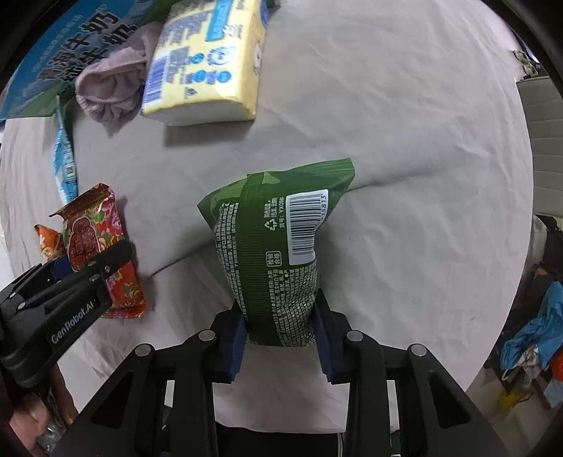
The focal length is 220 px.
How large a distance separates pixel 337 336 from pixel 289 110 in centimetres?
12.2

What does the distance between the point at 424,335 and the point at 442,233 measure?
0.086 metres

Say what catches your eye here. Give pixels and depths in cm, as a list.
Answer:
- green packet [271, 253]: 8.4 cm

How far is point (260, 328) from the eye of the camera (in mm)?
98

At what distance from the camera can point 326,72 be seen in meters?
0.104

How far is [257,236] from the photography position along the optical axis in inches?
3.26

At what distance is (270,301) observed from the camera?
0.091 m

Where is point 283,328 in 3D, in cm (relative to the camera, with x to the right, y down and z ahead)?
(0.1, 4.3, 9.7)

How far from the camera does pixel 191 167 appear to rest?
0.431 ft

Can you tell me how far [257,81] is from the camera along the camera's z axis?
109 mm

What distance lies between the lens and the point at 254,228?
8.3cm

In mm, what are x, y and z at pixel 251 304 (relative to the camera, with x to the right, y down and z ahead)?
(-13, 30, 93)

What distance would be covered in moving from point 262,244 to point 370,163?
0.271 feet

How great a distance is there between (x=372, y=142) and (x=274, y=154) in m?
0.060

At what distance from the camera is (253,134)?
121 millimetres

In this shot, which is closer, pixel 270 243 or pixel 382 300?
pixel 270 243

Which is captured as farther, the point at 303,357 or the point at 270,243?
the point at 303,357

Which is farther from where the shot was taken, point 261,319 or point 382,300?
point 382,300
